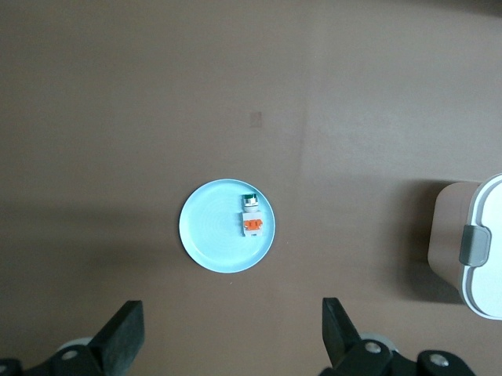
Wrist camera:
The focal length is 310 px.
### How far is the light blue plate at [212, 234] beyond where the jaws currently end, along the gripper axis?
16.9 in

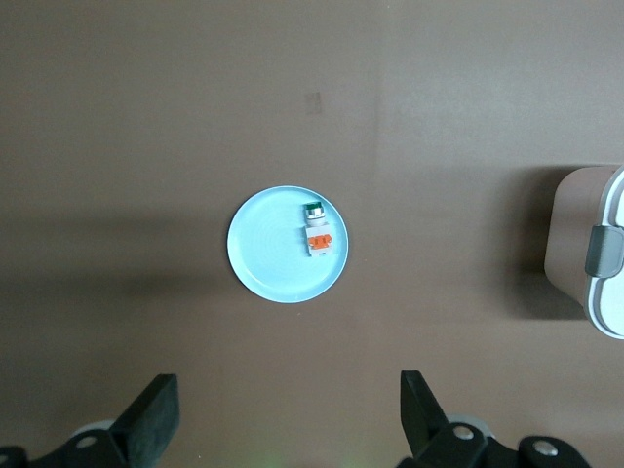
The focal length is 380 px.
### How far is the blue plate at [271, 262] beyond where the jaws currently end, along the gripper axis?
17.0 in

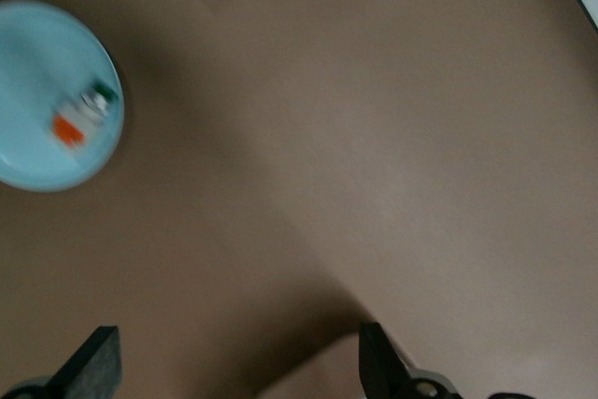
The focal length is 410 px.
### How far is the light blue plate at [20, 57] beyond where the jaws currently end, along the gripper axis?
10.3 in

